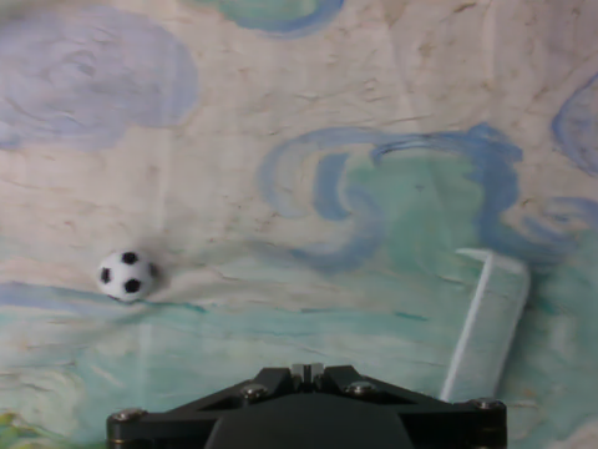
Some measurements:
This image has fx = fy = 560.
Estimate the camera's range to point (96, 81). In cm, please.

38.3 cm

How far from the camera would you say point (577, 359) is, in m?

0.403 m

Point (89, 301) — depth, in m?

0.382 m

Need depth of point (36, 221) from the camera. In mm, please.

381 mm

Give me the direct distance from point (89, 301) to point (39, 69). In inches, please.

6.2 in

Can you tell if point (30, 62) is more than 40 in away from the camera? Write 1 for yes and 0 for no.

0

